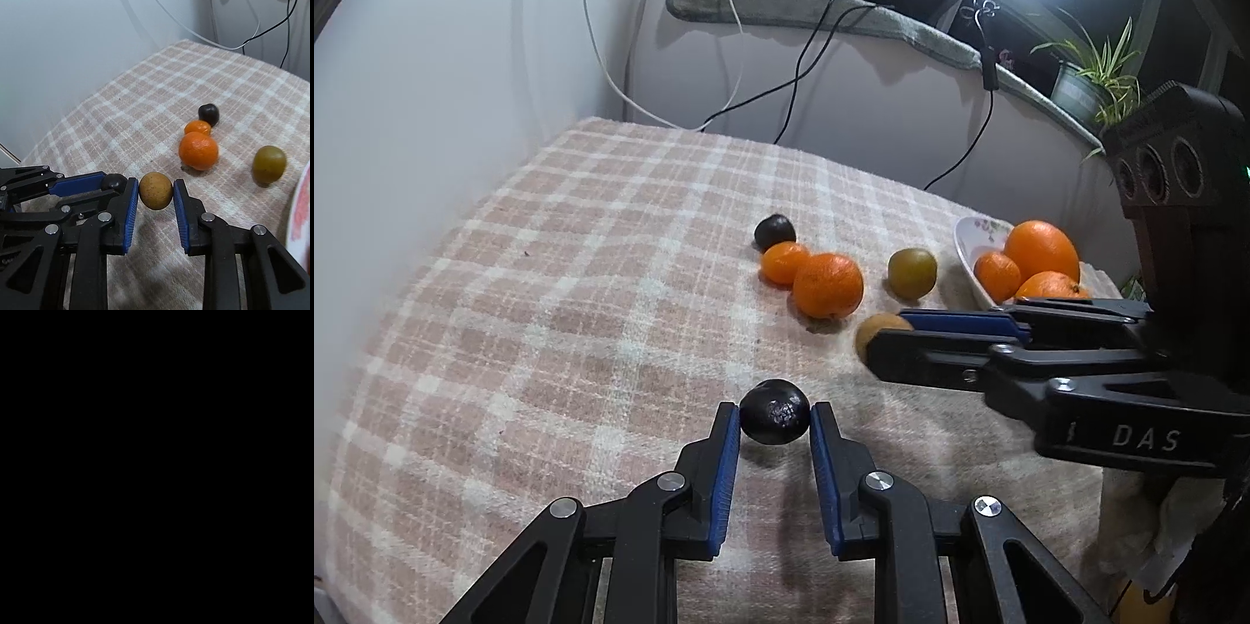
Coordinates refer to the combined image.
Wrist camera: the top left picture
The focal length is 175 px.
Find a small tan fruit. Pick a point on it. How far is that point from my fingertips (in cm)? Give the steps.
Where the fingertips would meet: pixel (155, 187), depth ≈ 12.9 cm
Small tan fruit: pixel (155, 190), depth ≈ 11.6 cm
Ahead = object depth - fingertip depth = 11.6 - 12.9 = -1.3 cm
Right of the fingertips ≈ 0.0 cm
Down from the fingertips ≈ -0.2 cm
Straight-line distance = √(ahead² + right² + down²) = √((-1.3)² + 0.0² + (-0.2)²) = 1.3 cm
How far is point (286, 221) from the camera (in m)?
0.10
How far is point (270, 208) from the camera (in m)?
0.12
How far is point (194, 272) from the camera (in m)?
0.10
